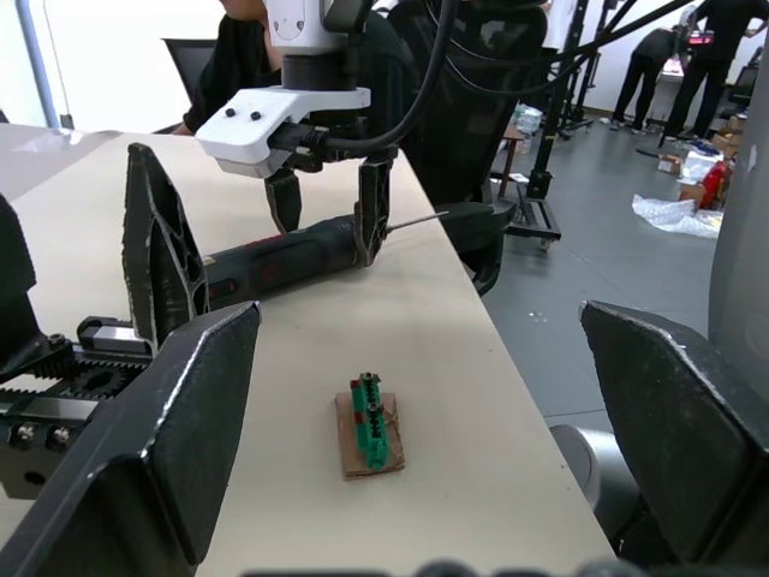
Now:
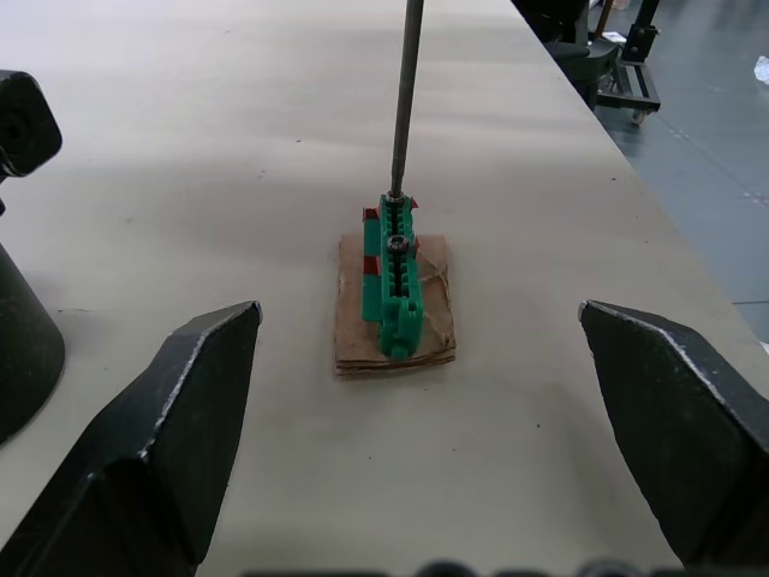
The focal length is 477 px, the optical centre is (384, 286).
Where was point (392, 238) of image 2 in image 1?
[370, 404]
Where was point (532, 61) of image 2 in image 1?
[445, 256]
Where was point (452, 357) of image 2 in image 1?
[403, 467]
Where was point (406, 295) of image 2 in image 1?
[380, 436]
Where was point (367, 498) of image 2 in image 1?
[367, 540]
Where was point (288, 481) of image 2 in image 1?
[328, 535]
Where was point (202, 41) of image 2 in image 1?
[212, 239]
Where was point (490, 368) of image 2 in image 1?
[423, 472]
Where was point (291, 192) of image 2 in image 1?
[300, 367]
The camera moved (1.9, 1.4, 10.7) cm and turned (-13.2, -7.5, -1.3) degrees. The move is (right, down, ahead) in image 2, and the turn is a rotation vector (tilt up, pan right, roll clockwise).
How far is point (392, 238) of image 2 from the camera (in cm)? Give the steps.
In image 1: (370, 404)
Lens distortion: small
Without the rotation = (370, 404) rotated by (13.2, 7.5, 1.3) degrees = (431, 292)
Parallax in y = 292 - 238 = 54 px
Pixels from centre = 292 - 286 = 6 px
Depth = (focal length · move down - pixels from centre · move ahead) / parallax = (477 · 1.4 - 6 · 10.7) / 54 = (667.8 - 64.2) / 54 = 603.6 / 54 = 11.2 cm
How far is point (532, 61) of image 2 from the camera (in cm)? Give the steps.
In image 1: (445, 256)
Lens distortion: small
Without the rotation = (445, 256) rotated by (13.2, 7.5, 1.3) degrees = (516, 142)
Parallax in y = 142 - 61 = 81 px
Pixels from centre = 142 - 286 = -144 px
Depth = (focal length · move down - pixels from centre · move ahead) / parallax = (477 · 1.4 - (-144) · 10.7) / 81 = (667.8 - (-1540.8)) / 81 = 2208.6 / 81 = 27.3 cm
